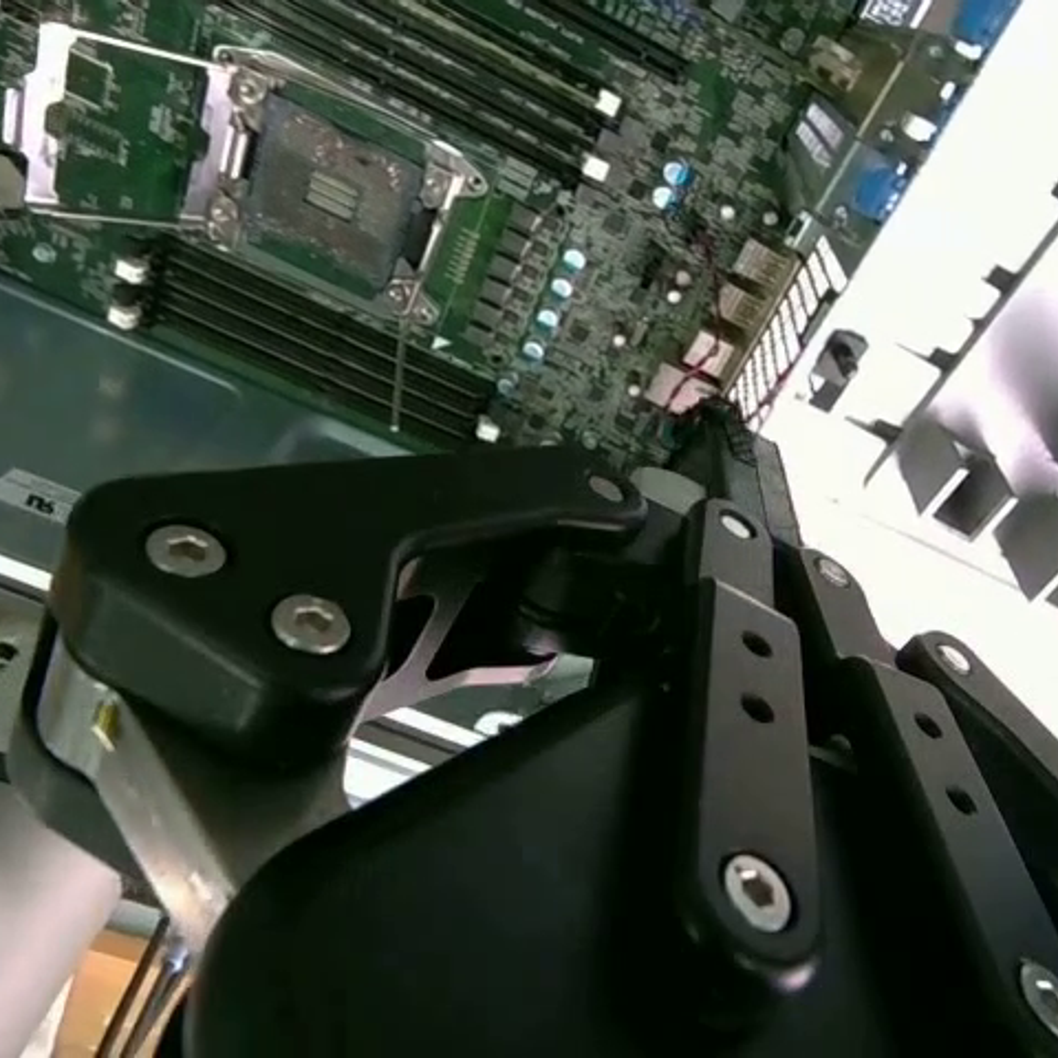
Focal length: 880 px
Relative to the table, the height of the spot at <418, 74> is 1.8 cm.
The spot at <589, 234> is 1.7 cm above the table.
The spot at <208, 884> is 31.5 cm above the table.
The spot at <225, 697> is 30.4 cm above the table.
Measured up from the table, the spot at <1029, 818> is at 28.4 cm.
